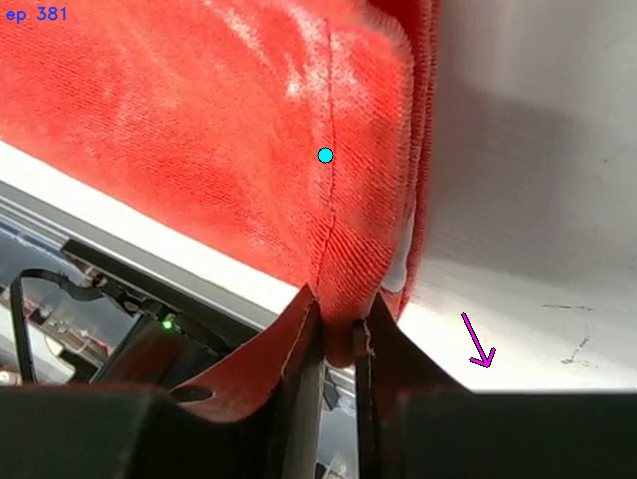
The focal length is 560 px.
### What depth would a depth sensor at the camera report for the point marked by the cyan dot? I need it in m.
0.103

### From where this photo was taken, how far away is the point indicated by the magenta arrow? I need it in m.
0.186

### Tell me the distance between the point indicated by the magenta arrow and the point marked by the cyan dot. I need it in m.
0.116

